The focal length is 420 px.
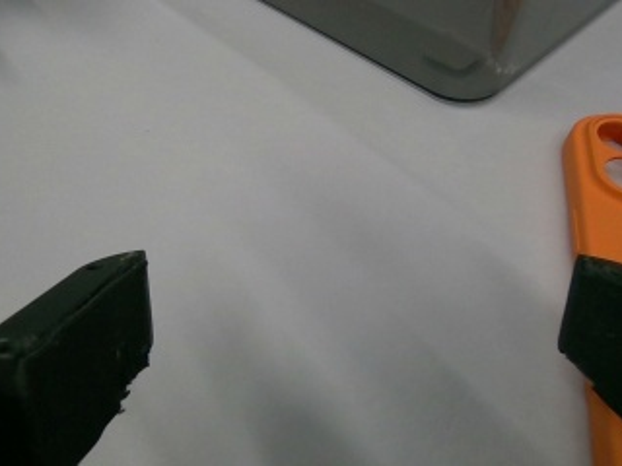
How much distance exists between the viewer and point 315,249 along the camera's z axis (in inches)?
5.93

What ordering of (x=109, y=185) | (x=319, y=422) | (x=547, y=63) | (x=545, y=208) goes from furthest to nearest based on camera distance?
(x=547, y=63) > (x=109, y=185) > (x=545, y=208) > (x=319, y=422)

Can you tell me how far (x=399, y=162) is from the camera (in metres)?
0.171

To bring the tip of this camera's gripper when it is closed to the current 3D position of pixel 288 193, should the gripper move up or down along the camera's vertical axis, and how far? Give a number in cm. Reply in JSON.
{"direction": "up", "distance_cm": 2.2}

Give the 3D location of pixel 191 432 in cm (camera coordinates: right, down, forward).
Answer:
(-3.4, 5.7, 12.0)

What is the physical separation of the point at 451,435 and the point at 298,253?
0.242 ft

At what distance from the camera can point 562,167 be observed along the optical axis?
0.540ft

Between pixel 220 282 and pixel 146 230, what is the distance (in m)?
0.039

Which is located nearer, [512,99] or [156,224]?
[156,224]

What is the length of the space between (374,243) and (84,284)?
0.100m

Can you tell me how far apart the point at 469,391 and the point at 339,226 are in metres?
0.069

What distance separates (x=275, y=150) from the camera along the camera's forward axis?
17.9 centimetres

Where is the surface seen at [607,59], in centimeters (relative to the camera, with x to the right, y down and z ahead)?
(14.1, -8.3, 20.0)

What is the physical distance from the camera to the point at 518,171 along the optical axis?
165 mm

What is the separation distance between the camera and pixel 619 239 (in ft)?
0.433

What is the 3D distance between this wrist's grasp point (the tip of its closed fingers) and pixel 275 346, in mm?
41

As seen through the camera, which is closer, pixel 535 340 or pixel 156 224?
pixel 535 340

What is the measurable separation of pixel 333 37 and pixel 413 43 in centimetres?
4.1

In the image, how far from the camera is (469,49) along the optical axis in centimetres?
20.7

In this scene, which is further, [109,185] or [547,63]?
[547,63]

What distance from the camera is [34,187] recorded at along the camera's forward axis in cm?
17.8

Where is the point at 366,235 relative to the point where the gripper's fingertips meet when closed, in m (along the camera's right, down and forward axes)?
(0.011, -0.005, 0.040)

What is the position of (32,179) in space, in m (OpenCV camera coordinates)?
(-0.120, -0.023, 0.181)

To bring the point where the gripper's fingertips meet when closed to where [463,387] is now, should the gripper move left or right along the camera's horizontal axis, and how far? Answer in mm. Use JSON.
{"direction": "right", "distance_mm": 35}

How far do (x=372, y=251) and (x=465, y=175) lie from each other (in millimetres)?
51

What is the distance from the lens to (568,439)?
112 millimetres

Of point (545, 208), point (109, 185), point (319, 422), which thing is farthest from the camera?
point (109, 185)
